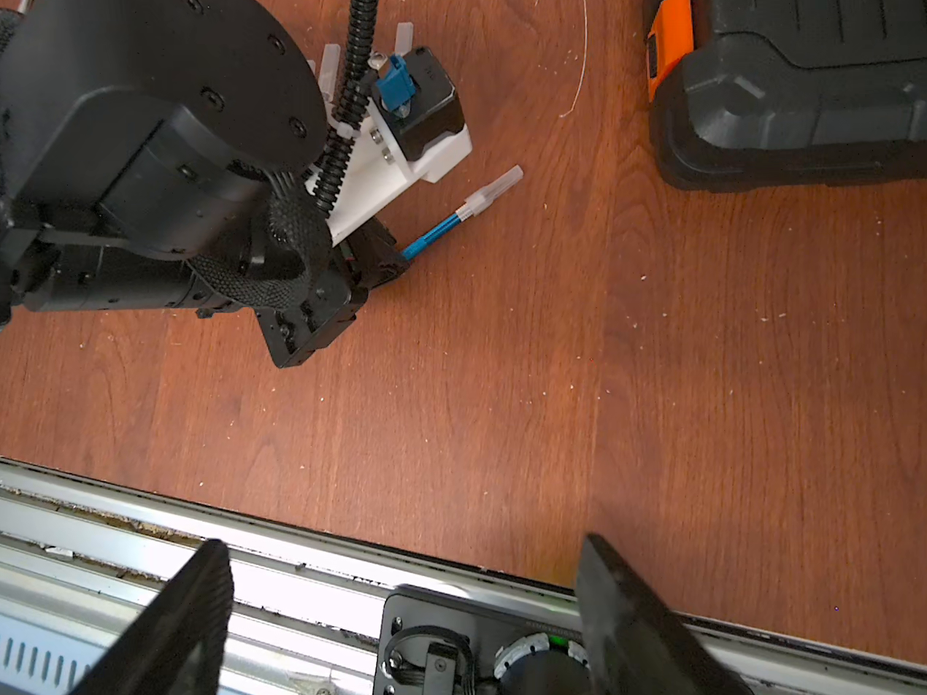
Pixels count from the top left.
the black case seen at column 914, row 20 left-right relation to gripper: Right
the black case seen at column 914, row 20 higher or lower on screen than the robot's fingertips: Higher
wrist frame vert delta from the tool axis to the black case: Up: 90 mm
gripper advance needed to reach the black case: 188 mm
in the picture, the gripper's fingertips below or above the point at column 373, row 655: Above
